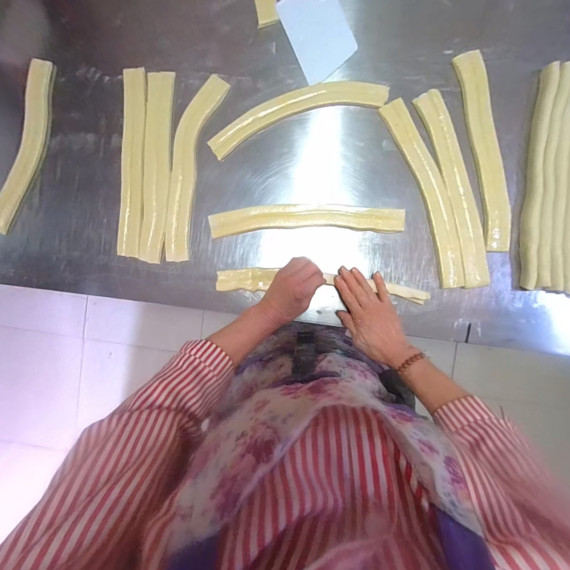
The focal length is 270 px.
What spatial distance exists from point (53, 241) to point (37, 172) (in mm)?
141

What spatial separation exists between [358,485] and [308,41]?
644mm

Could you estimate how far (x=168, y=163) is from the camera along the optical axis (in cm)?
50.5

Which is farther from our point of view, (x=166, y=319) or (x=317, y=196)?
(x=166, y=319)

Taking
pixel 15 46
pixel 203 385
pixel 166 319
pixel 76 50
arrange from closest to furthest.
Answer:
pixel 203 385
pixel 76 50
pixel 15 46
pixel 166 319

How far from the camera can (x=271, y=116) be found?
19.63 inches

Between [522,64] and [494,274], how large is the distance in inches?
14.44

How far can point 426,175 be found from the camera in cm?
47.3

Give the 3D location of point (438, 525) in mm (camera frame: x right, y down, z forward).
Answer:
(87, 136, 152)

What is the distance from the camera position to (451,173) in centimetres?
47.2

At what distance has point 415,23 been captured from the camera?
0.481 meters

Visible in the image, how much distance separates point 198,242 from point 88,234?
221 mm

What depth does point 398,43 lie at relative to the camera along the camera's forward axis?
48.1 cm

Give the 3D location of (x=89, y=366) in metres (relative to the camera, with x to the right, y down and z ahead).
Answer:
(-1.043, 0.436, 1.432)

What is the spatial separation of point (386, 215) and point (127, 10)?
607 mm

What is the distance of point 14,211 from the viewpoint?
540 mm

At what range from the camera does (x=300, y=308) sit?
430 mm

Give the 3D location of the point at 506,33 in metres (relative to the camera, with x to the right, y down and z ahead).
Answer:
(0.380, -0.430, 0.460)

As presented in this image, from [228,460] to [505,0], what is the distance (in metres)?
0.798

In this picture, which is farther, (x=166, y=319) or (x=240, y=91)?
(x=166, y=319)

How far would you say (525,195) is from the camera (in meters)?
0.464

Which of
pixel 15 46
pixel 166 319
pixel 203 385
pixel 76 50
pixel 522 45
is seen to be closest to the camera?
pixel 203 385

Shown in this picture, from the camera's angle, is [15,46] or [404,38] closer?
[404,38]
